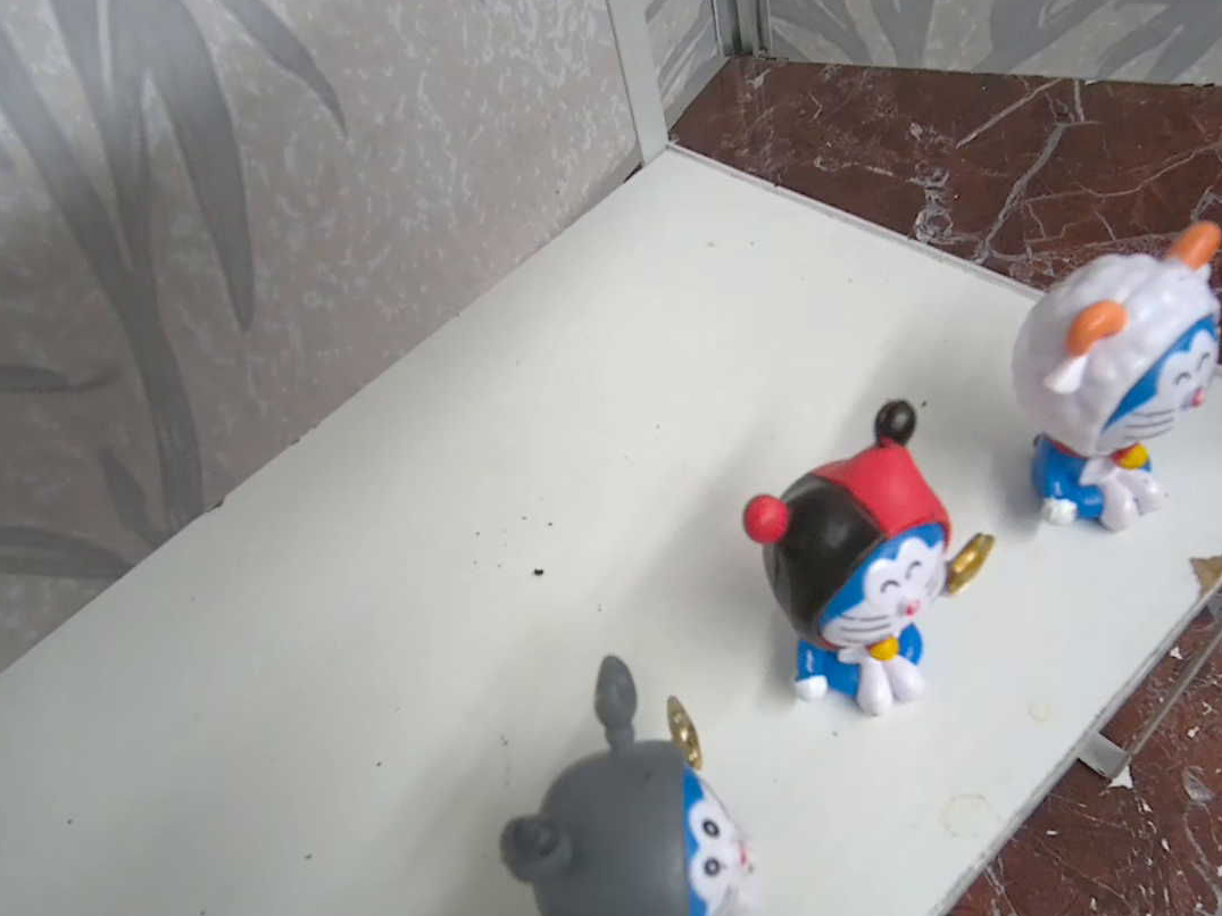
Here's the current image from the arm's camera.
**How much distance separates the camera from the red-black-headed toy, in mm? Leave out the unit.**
113

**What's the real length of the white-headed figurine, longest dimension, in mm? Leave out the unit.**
47

